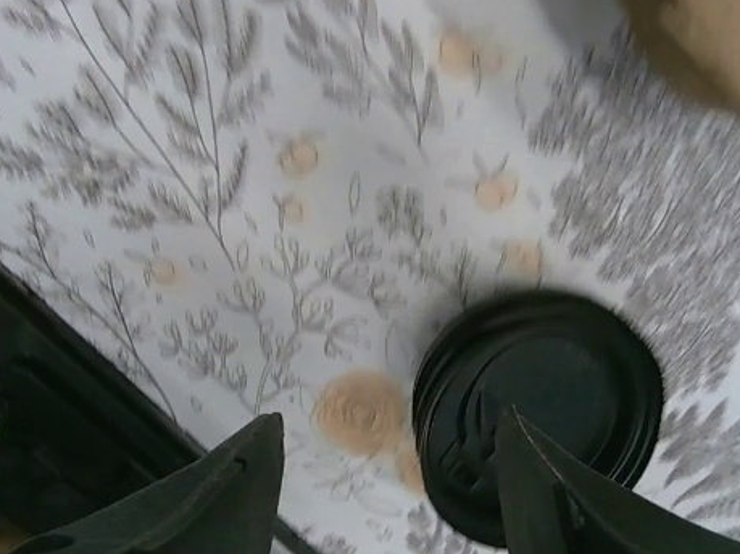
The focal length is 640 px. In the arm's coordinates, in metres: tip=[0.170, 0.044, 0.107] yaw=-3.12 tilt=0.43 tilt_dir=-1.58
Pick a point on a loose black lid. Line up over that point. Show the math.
Loose black lid: pixel (544, 411)
Going straight down, the gripper lands at: (390, 282)
Error right in the picture ≈ 0.056 m
Error up in the picture ≈ -0.041 m
Picture right, in the arm's axes = (cos(yaw), sin(yaw)) = (cos(-3.12), sin(-3.12)) = (-1.000, -0.022)
Picture up, in the arm's axes = (-sin(yaw), cos(yaw)) = (0.022, -1.000)
Move = error right × picture right + error up × picture up = 0.056 × (-1.000, -0.022) + (-0.041) × (0.022, -1.000) = (-0.057, 0.040) m
New position = tip + move = (0.170, 0.044) + (-0.057, 0.040) = (0.113, 0.084) m
Length of the move = √((-0.057)² + 0.040²) = 0.070 m
Lined up already (within 0.02 m)? 0.070 ≥ 0.02, so no
